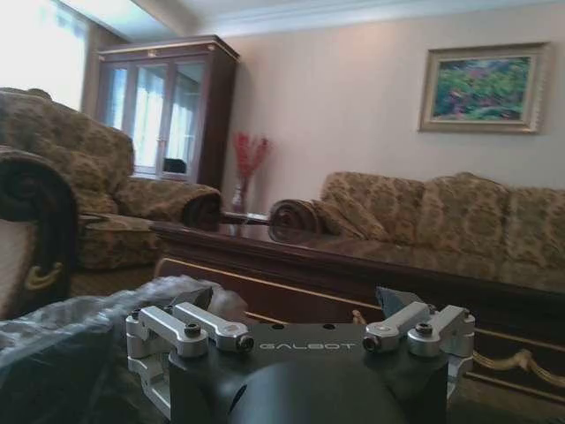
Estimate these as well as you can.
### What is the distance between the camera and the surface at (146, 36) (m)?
~3.741 meters.

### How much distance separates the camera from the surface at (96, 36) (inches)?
~146.9 inches.

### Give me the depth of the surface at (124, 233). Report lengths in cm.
~135.2 centimeters.

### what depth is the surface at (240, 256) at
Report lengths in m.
~0.901 meters.

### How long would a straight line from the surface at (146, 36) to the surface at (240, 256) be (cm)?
~375.2 centimeters.

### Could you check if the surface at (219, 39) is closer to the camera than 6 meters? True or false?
True.

